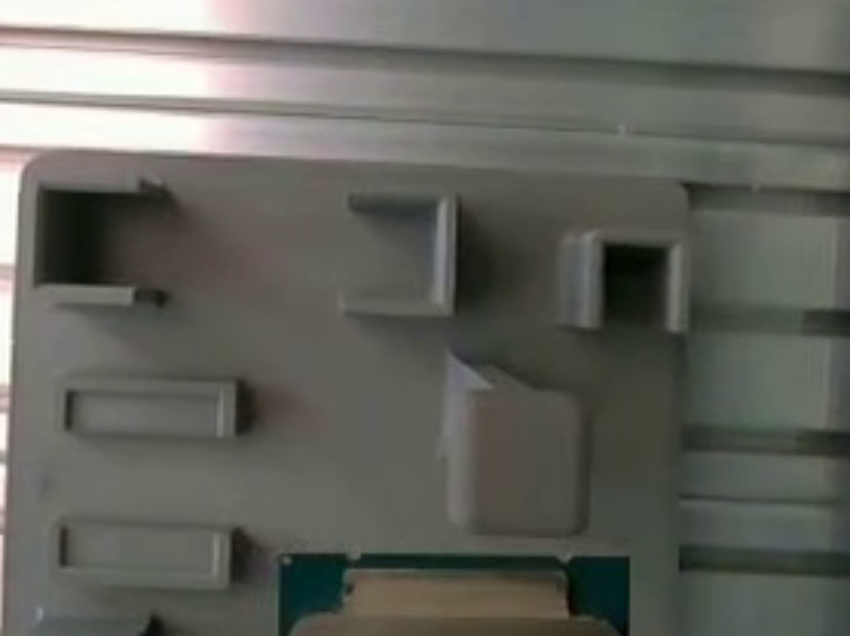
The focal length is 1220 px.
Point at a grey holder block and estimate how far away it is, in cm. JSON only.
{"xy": [512, 438], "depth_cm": 25.4}
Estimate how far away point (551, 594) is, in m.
0.16
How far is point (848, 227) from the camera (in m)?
0.40
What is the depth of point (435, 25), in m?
0.40
